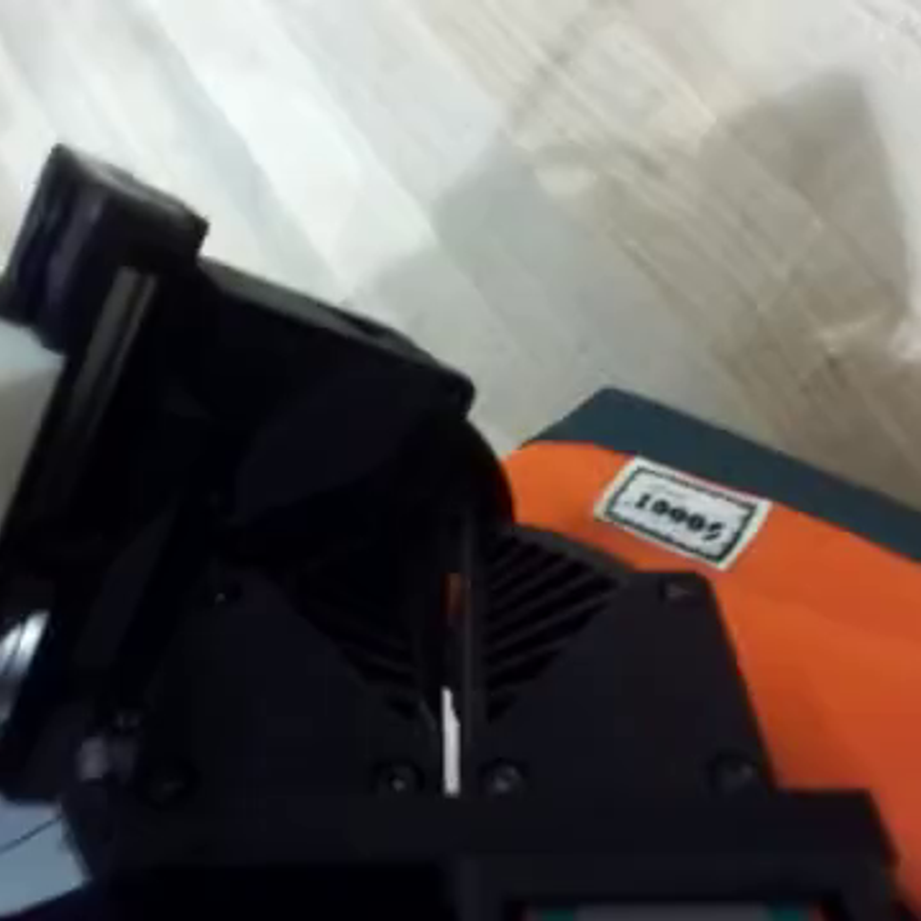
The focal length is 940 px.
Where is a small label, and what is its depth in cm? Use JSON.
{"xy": [681, 512], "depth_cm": 21.8}
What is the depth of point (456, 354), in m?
0.320
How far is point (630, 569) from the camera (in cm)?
13.6
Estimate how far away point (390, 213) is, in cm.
33.2
